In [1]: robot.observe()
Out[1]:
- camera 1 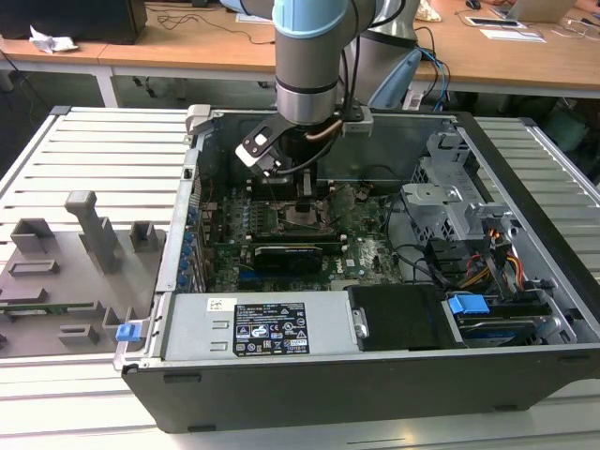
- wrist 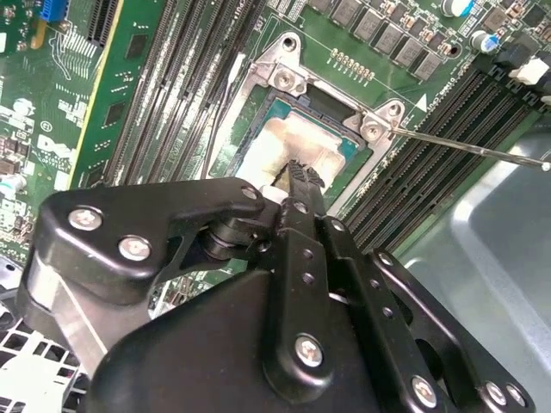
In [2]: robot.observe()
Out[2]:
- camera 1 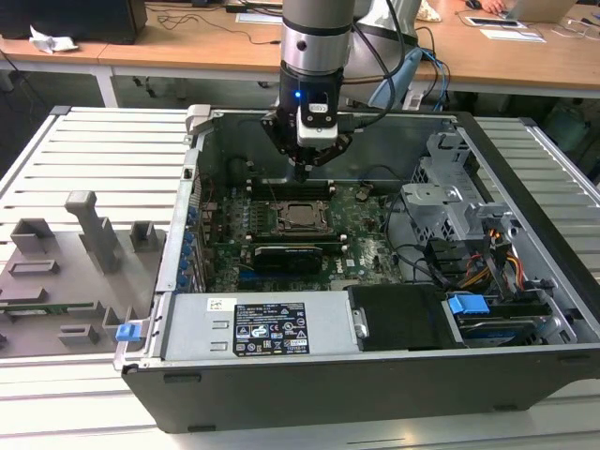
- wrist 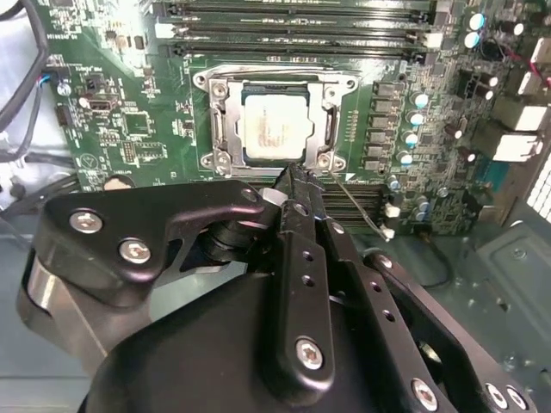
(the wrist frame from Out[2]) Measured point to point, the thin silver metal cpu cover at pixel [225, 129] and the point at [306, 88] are 5.7 cm apart.
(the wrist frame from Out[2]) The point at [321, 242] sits 11.7 cm from the camera.
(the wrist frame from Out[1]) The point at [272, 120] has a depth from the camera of 15.2 cm.
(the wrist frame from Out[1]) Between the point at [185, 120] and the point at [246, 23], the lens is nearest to the point at [246, 23].
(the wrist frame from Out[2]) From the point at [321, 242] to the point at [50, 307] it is 7.9 cm.
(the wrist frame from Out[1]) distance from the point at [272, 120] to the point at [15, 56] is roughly 11.2 cm
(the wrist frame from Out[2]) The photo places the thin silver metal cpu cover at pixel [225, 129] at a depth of 22.3 cm.
